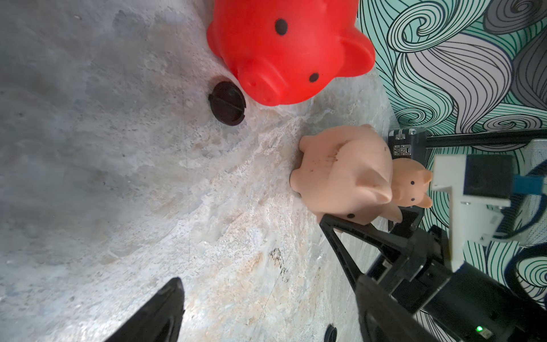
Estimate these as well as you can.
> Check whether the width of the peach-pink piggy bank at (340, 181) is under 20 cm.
yep
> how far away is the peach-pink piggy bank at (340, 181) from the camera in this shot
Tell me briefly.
Maybe 20 cm.
